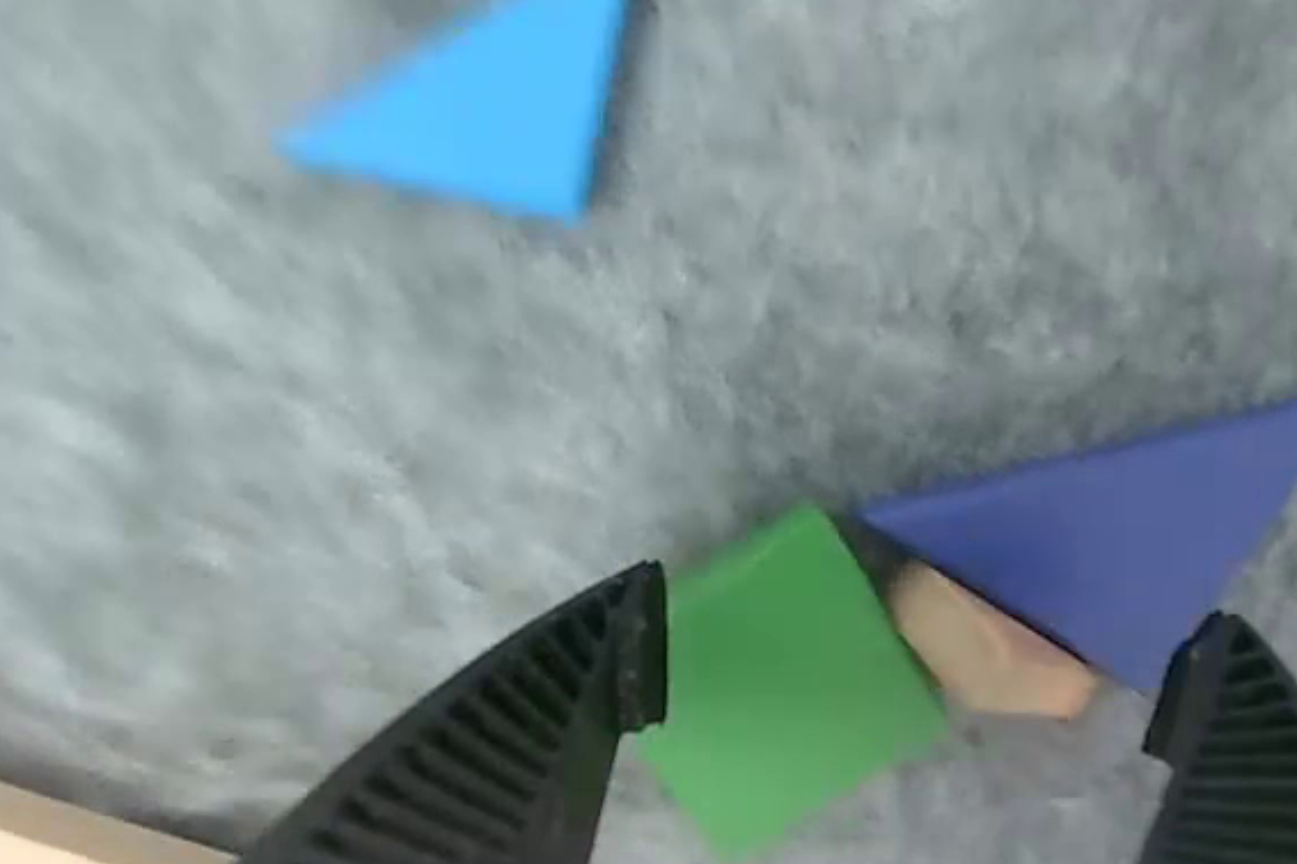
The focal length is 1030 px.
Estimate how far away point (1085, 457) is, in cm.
13.8
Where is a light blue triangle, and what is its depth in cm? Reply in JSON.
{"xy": [484, 88], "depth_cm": 11.8}
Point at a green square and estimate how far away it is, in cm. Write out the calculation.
Location: (784, 672)
Edges: (647, 758), (886, 617)
Span in pixels = √((886 - 647)² + (758 - 617)²) = 277 px
Actual span ≈ 3.6 cm
Distance = focal length · actual span / span in pixels = 1030 · 3.6 / 277 = 13.4 cm
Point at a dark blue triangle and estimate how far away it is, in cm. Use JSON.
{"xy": [1112, 535], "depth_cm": 13.7}
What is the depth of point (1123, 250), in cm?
14.1
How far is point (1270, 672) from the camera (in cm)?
10.7
